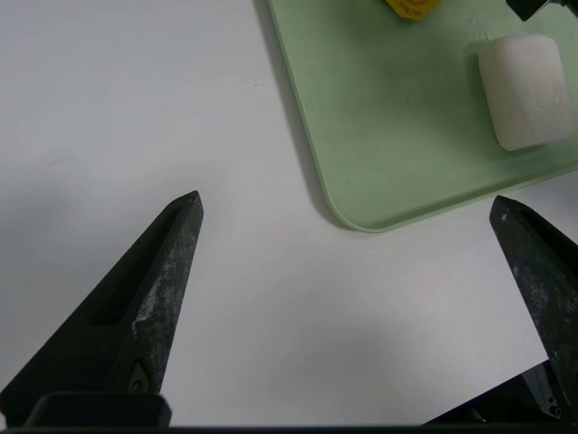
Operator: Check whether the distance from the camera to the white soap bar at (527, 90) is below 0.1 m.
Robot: nope
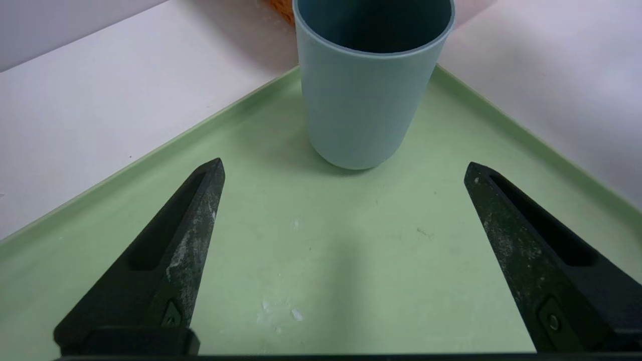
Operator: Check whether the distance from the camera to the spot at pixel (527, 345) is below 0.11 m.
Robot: nope
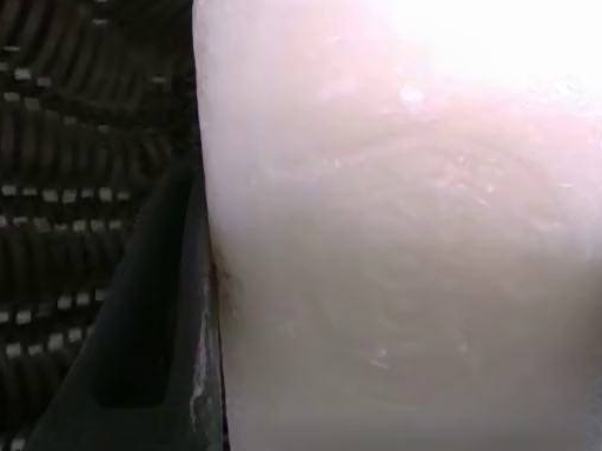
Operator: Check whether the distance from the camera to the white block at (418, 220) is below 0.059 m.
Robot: nope
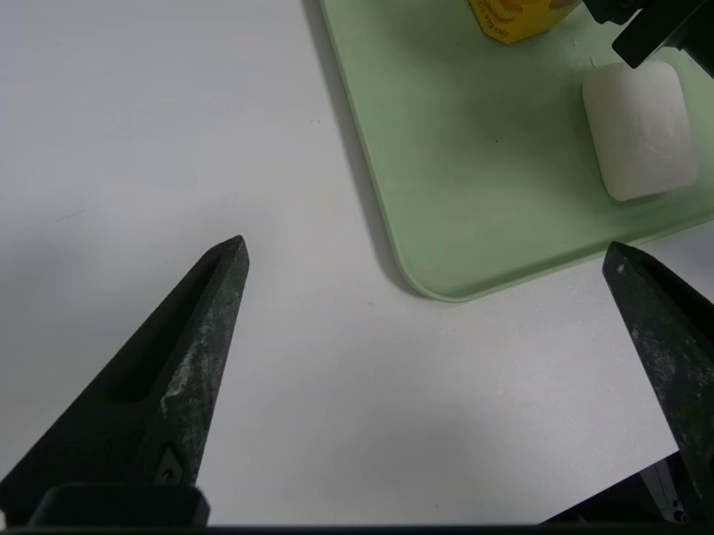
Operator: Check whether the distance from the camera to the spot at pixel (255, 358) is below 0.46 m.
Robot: yep
